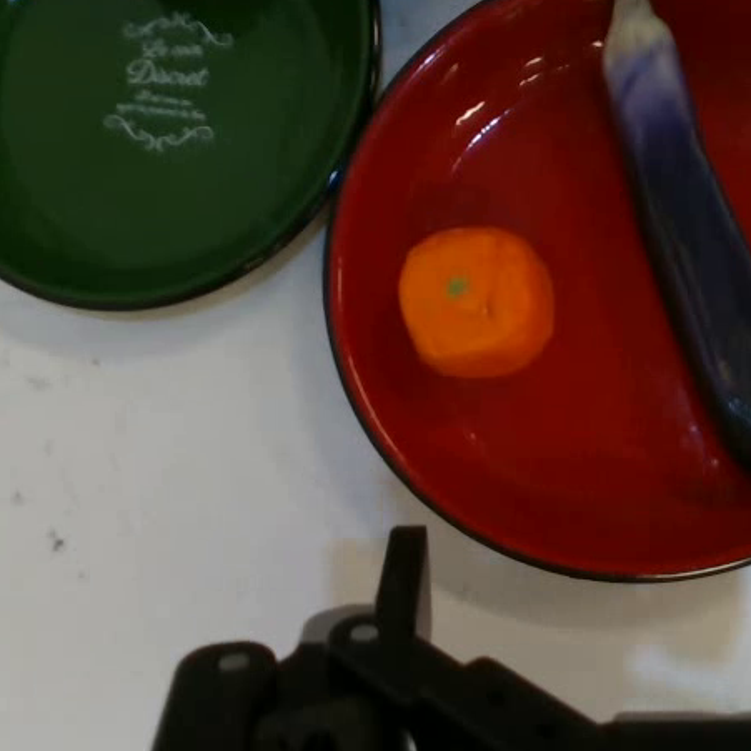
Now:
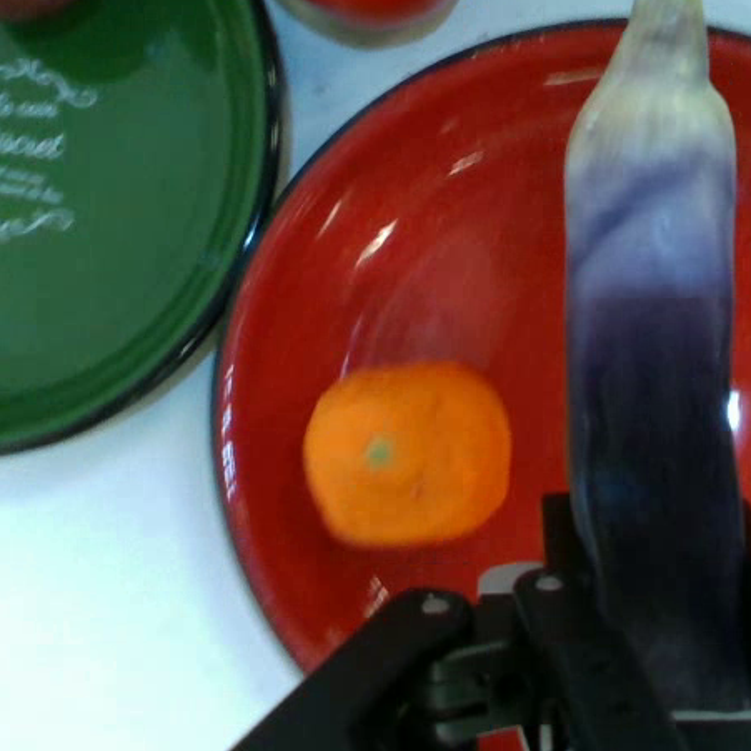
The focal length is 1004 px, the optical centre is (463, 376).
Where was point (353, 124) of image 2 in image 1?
[436, 42]
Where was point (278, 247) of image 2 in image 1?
[378, 136]
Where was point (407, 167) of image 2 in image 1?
[475, 80]
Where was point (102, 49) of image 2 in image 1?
[238, 2]
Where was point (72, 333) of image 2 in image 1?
[212, 220]
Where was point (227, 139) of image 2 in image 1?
[334, 67]
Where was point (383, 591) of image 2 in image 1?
[461, 415]
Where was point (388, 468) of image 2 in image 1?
[463, 292]
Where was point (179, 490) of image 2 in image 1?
[293, 341]
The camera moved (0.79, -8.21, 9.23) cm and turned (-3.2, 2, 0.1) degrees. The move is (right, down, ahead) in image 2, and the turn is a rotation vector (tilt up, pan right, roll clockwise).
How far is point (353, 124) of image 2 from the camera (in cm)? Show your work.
In image 1: (436, 42)
Lens distortion: small
Corrected for the turn = (436, 42) rotated by (3.2, -2, -0.1) degrees = (399, -22)
Disparity in y = -22 - 124 = -146 px
Pixels from centre = -22 - 376 = -398 px
Depth = (focal length × move down - pixels from centre × move ahead) / disparity = (1004 × (-8.21) - (-398) × 9.23) / (-146) = (-8242.84 - (-3673.54)) / (-146) = -4569.3 / (-146) = 31.3 cm
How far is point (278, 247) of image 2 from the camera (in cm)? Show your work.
In image 1: (378, 136)
Lens distortion: small
Corrected for the turn = (378, 136) rotated by (3.2, -2, -0.1) degrees = (341, 75)
Disparity in y = 75 - 247 = -172 px
Pixels from centre = 75 - 376 = -301 px
Depth = (focal length × move down - pixels from centre × move ahead) / disparity = (1004 × (-8.21) - (-301) × 9.23) / (-172) = (-8242.84 - (-2778.23)) / (-172) = -5464.61 / (-172) = 31.8 cm
